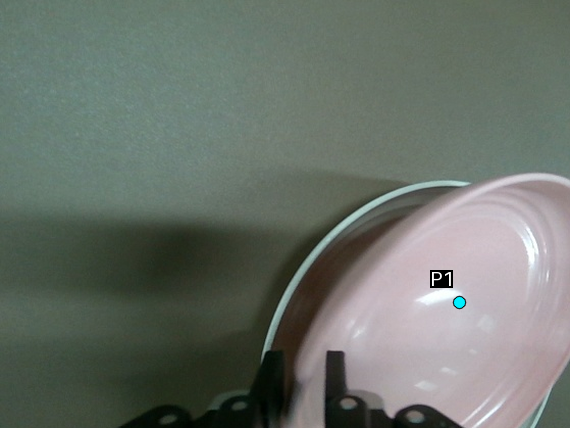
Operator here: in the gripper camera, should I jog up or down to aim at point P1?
up

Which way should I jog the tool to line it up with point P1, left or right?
right

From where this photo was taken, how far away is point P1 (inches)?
roughly 7.9 inches

